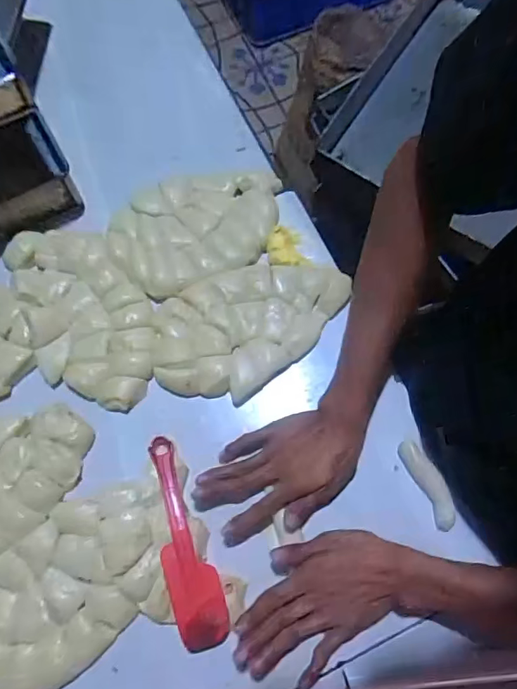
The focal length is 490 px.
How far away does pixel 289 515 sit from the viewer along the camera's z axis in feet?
1.49

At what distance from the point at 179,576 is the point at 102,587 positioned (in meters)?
0.07

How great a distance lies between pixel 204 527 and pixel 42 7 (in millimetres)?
703

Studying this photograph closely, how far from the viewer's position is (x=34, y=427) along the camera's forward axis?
0.50m

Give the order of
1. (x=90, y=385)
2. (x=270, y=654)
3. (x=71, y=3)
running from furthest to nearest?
(x=71, y=3) > (x=90, y=385) > (x=270, y=654)

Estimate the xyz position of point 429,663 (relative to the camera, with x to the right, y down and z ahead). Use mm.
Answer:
(158, 297, 407)

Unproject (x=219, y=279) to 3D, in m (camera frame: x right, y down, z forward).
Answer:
(-0.042, -0.068, 0.561)

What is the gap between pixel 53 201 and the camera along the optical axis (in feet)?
1.96

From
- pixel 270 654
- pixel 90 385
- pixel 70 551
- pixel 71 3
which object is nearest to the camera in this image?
pixel 270 654

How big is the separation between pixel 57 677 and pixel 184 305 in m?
0.38

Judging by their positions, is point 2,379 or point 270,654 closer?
point 270,654

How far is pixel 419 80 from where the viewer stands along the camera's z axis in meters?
0.90

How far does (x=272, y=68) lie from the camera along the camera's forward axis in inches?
74.28

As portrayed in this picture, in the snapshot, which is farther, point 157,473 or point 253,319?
point 253,319

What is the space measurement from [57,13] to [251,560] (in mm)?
757

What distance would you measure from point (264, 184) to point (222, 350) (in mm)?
216

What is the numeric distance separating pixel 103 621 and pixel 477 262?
18.84 inches

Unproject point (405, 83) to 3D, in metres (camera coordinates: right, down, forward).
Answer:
(0.258, -0.444, 0.893)

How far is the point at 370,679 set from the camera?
0.40 metres

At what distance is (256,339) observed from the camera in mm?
536

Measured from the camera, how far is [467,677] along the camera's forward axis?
39.4 centimetres

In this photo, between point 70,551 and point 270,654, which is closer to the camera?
point 270,654

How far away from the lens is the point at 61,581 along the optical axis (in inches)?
17.77
